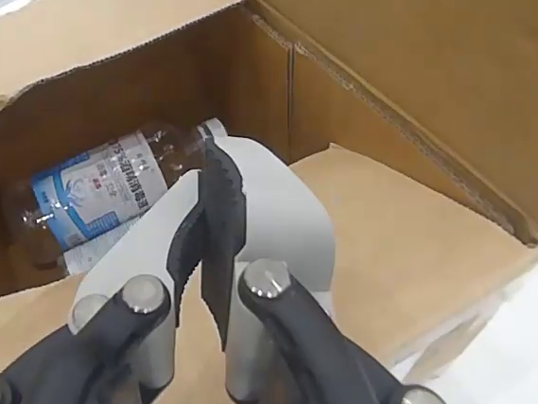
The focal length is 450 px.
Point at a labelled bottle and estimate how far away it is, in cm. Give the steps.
Location: (78, 200)
Edges: (13, 236), (213, 119)
Size in pixels = sqrt((213 - 13)**2 + (236 - 119)**2) = 232 px
True size ~ 17.8 cm
Distance = focal length * true size / size in pixels = 450 * 17.8 / 232 = 34.5 cm
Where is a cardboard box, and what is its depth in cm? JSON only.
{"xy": [490, 50], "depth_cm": 14.8}
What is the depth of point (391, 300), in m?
0.16
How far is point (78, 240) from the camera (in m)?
0.34
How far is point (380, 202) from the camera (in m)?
0.20
